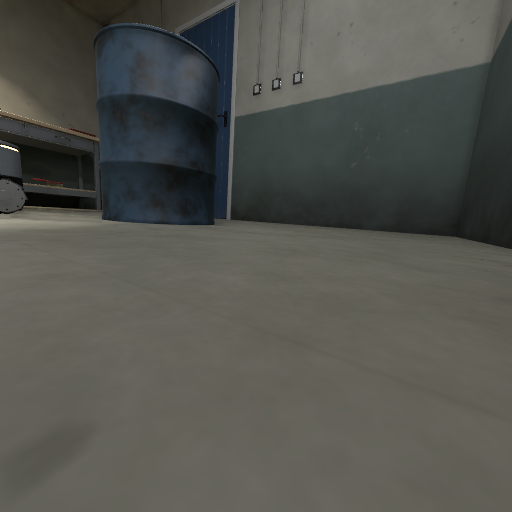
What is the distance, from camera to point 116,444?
0.152 feet

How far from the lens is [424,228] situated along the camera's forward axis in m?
1.59

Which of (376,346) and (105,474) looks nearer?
(105,474)

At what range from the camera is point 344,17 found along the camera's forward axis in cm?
172.2

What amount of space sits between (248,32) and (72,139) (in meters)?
2.30

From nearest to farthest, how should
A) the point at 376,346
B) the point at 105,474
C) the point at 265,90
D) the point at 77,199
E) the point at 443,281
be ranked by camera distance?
the point at 105,474 → the point at 376,346 → the point at 443,281 → the point at 265,90 → the point at 77,199

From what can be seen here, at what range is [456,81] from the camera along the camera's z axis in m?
1.43

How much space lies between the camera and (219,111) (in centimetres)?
242.8

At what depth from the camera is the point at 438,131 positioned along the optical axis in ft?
4.93

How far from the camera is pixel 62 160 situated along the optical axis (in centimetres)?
321.7

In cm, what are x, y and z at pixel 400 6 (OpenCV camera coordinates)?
(94.5, -163.2, 154.1)

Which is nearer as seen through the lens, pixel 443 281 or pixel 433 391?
pixel 433 391

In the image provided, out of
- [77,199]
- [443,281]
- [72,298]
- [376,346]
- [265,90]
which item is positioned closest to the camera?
[376,346]

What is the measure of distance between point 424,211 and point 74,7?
15.853 ft

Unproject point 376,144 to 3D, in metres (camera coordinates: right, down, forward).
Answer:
(0.867, -0.802, 1.695)

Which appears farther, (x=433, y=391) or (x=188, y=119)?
(x=188, y=119)

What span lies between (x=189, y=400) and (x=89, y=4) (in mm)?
4900

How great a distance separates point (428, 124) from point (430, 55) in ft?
1.36

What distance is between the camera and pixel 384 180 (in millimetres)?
1691

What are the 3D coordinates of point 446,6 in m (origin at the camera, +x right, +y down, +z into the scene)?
(1.150, -1.506, 1.423)

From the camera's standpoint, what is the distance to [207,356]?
0.252 feet

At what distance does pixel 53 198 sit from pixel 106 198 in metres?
3.28

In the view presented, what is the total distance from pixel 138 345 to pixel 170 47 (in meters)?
0.99
